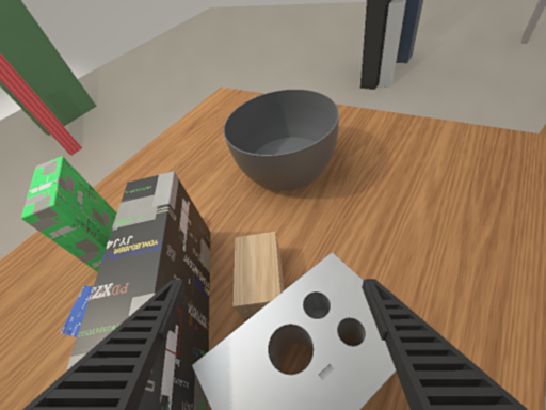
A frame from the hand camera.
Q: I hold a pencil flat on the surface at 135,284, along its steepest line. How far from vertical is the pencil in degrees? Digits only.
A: 90
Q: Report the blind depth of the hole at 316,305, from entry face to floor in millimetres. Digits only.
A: 49
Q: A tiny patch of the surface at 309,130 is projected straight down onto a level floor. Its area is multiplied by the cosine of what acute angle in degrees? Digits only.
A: 66
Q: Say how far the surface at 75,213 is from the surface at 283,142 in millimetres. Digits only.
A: 365
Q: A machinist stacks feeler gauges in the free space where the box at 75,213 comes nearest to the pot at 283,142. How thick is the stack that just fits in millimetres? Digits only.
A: 193
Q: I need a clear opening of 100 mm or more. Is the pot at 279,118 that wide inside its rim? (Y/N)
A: Y.
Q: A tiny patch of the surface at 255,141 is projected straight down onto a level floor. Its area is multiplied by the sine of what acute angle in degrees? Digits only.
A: 24
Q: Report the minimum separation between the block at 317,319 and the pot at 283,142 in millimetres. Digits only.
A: 149
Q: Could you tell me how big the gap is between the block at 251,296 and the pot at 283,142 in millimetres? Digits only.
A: 92
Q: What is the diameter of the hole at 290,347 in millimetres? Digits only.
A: 41
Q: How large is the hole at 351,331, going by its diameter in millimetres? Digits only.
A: 24
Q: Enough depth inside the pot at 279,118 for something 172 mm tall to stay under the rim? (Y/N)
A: N.
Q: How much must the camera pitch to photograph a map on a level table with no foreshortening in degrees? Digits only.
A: 42
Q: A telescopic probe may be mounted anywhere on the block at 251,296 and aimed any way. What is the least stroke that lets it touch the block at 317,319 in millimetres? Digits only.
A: 6
